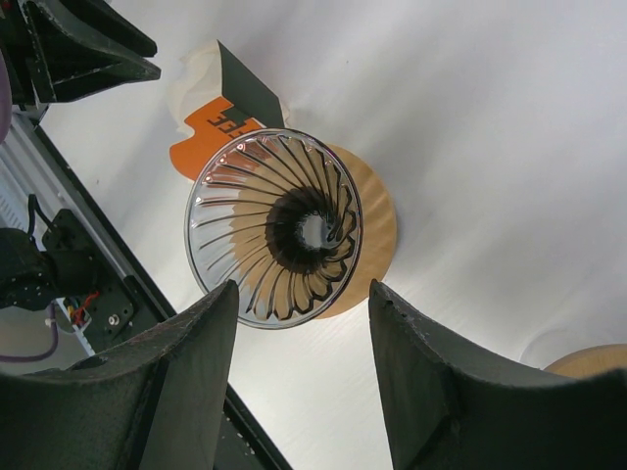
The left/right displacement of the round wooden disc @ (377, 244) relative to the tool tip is 45 mm to the right.
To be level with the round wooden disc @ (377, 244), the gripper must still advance 73 mm.
